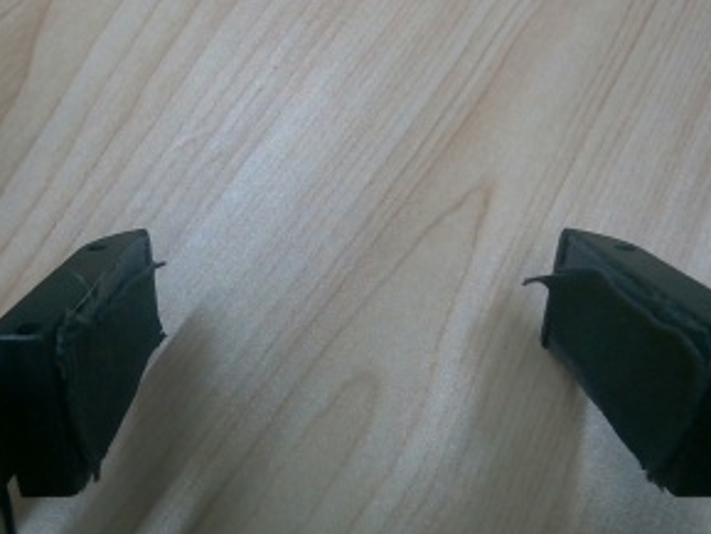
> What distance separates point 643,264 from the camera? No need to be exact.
Its depth is about 3 in.
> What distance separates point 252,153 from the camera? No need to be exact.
Its depth is about 5 in.
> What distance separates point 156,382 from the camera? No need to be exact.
Its depth is about 4 in.
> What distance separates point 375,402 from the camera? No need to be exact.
Its depth is about 4 in.
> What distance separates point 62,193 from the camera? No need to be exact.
Its depth is about 5 in.
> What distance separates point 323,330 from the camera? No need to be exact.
Its depth is about 4 in.
